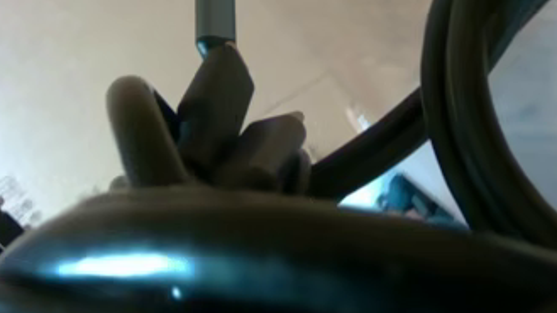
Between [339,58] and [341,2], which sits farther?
[339,58]

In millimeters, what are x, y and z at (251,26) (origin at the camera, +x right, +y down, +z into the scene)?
(-44, -216, 895)

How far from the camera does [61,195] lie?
93.8 centimetres

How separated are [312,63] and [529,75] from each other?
65.3cm

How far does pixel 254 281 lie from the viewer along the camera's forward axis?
0.210 ft

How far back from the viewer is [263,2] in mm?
886

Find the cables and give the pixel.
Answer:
(473, 136)

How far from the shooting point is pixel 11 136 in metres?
0.913

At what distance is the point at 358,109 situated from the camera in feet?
2.919

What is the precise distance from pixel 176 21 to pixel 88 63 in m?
0.158

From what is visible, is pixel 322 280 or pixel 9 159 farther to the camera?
pixel 9 159

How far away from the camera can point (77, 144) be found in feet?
3.020

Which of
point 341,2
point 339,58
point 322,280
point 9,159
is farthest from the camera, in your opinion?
point 9,159

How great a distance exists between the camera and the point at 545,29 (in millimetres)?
232

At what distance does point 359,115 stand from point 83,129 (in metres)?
0.455

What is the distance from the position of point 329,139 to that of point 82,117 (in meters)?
0.413

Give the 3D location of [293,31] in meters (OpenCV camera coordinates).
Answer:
(0.026, -0.209, 0.899)

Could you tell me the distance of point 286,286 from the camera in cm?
6.3
